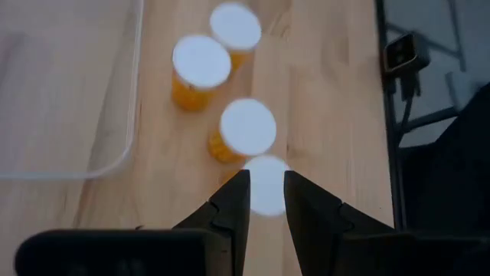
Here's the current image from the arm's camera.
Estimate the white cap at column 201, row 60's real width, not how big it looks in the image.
5 centimetres wide.
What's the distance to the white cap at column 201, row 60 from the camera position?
Around 19 centimetres.
